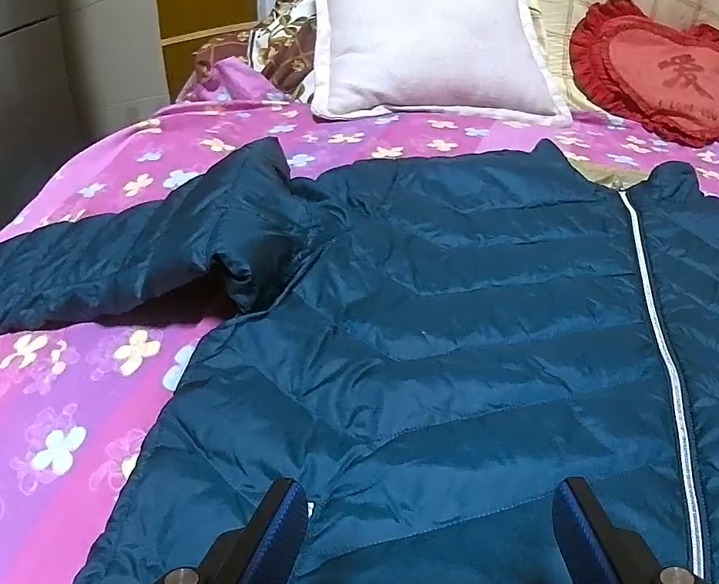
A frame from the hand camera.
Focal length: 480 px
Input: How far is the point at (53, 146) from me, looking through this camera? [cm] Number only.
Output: 114.4
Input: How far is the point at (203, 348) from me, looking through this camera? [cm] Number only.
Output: 26.1
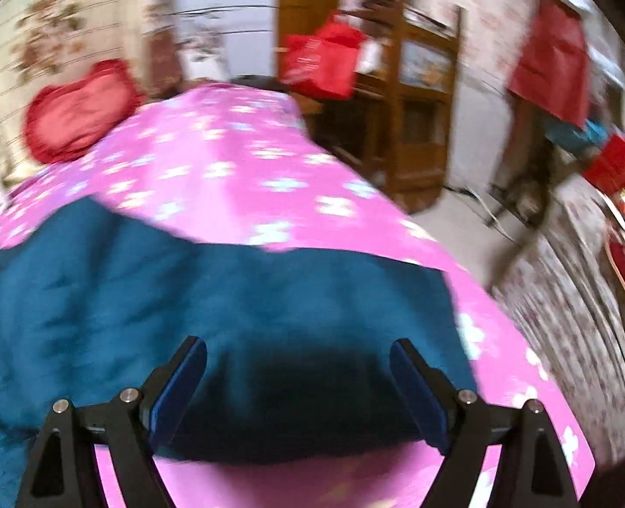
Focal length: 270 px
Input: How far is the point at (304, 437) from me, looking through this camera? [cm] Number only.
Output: 12.4
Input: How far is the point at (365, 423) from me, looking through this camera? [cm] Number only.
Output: 12.9
